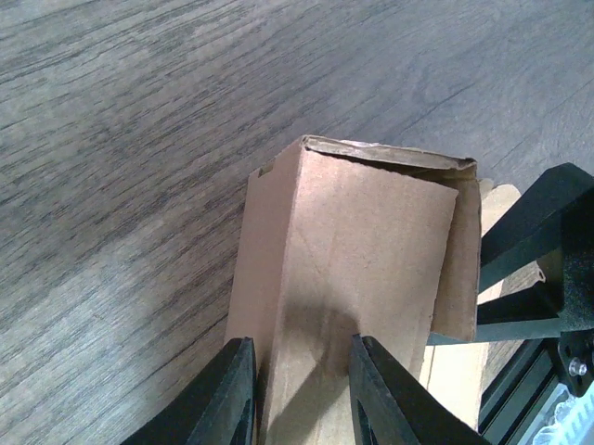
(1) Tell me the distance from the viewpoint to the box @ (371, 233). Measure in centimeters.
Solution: That's 9 cm.
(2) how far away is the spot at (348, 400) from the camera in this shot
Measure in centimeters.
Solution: Roughly 10 cm from the viewpoint.
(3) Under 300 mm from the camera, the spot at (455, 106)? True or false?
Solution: True.
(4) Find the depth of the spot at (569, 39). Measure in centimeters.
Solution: Its depth is about 28 cm.
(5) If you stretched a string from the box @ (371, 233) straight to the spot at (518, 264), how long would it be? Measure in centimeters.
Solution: Roughly 6 cm.
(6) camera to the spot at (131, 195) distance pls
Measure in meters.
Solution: About 0.15 m.
